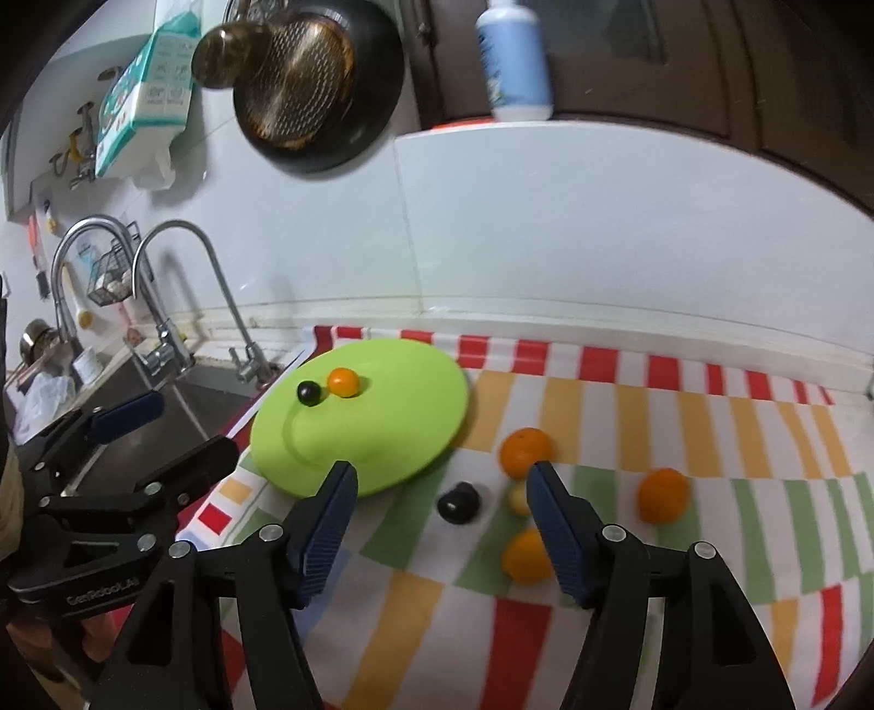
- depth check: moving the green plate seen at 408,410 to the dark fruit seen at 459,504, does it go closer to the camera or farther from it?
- closer
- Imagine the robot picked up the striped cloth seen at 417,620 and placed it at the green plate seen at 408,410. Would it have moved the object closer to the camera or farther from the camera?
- farther
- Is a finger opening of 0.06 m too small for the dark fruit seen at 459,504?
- no
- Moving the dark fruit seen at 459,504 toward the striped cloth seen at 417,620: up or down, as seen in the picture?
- down
